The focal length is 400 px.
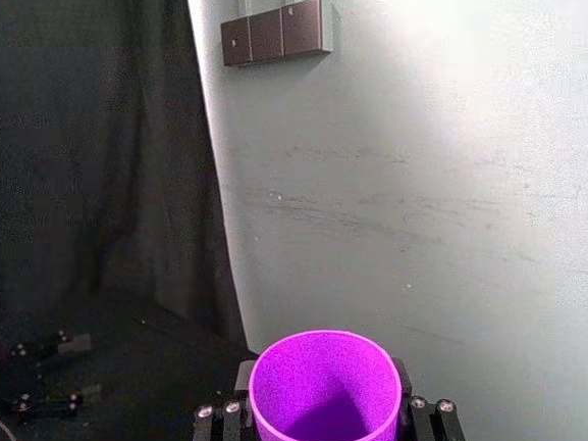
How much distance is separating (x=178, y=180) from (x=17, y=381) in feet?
2.015

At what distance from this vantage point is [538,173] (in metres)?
0.585

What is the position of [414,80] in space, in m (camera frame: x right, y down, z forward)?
(0.200, -0.234, 0.670)

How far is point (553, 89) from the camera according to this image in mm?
552

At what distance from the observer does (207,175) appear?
3.056 ft

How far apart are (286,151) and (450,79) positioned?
1.194 ft

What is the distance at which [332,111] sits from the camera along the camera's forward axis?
782 mm

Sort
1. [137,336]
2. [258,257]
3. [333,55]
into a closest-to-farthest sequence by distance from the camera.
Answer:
1. [137,336]
2. [333,55]
3. [258,257]

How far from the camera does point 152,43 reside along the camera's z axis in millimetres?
882

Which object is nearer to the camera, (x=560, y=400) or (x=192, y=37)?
(x=560, y=400)

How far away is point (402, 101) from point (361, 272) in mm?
341

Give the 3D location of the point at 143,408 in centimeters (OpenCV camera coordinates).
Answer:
(-19.9, 24.8, 52.1)

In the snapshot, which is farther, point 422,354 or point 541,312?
point 422,354

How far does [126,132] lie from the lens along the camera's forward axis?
0.891 meters

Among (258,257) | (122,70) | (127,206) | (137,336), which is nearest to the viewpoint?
(137,336)

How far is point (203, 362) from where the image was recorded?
0.607m

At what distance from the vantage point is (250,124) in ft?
3.027

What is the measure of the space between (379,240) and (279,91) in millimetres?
374

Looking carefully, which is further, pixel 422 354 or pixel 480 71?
pixel 422 354

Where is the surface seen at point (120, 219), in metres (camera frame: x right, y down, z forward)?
(-0.396, -0.001, 0.915)

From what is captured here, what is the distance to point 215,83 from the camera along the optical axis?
0.962 meters

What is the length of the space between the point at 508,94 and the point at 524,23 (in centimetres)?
9.4

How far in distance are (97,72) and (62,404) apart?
2.231ft
